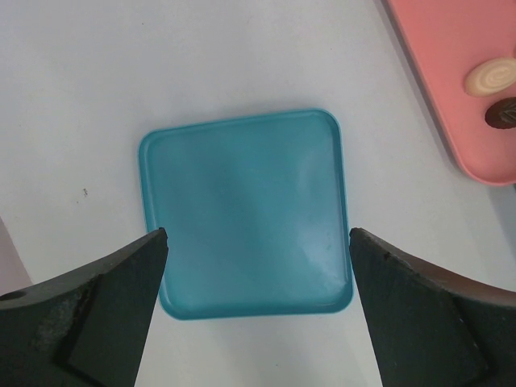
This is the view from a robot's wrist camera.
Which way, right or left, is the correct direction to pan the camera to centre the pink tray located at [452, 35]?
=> right
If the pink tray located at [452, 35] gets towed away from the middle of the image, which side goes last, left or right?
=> left
